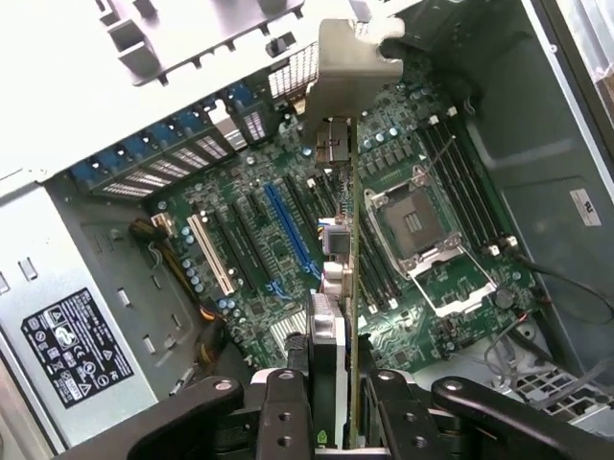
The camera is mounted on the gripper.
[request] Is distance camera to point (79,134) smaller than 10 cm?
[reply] No.
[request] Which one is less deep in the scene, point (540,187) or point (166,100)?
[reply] Point (166,100).
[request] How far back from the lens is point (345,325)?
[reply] About 13.2 cm.
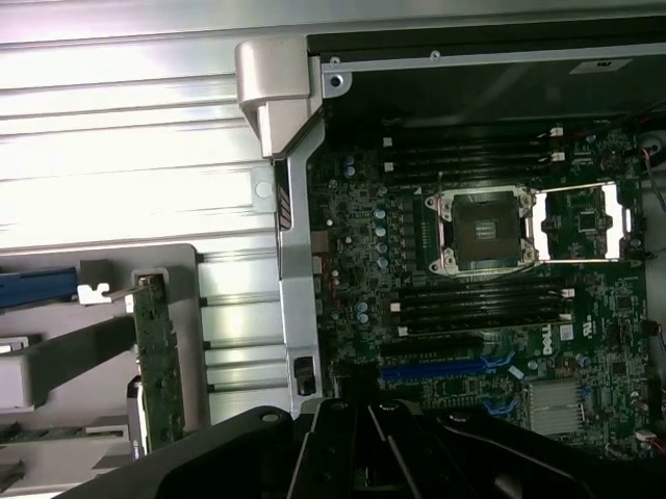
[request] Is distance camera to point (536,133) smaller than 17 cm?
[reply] No.
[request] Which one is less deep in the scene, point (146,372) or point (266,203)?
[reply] Point (146,372).
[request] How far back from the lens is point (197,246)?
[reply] About 36.5 cm.
